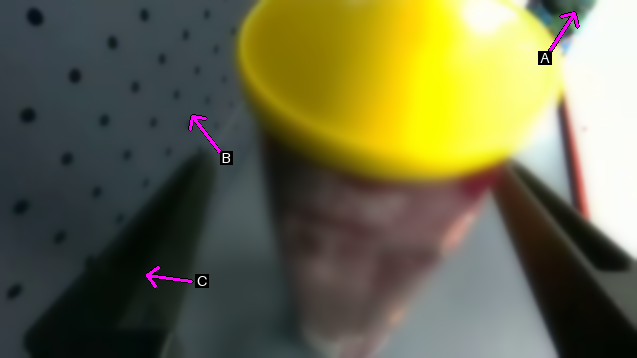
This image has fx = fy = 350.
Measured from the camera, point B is twenty-three centimetres away.
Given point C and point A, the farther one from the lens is point A.
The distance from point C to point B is eighteen centimetres.
